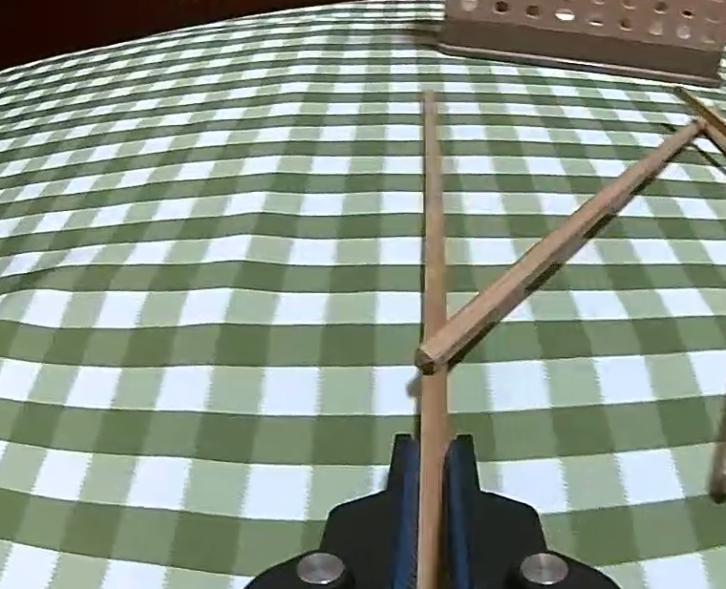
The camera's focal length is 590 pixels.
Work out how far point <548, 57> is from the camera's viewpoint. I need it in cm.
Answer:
31.7 cm
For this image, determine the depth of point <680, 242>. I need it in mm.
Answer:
187 mm
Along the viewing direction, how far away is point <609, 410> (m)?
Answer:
0.136 m
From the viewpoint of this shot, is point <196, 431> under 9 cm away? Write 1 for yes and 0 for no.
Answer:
0
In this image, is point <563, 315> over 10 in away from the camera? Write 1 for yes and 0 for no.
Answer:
0
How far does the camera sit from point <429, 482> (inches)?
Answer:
4.8 in
